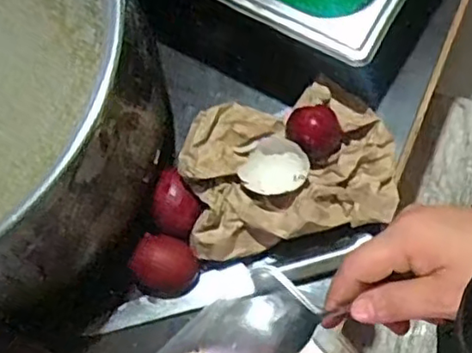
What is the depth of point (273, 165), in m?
0.49
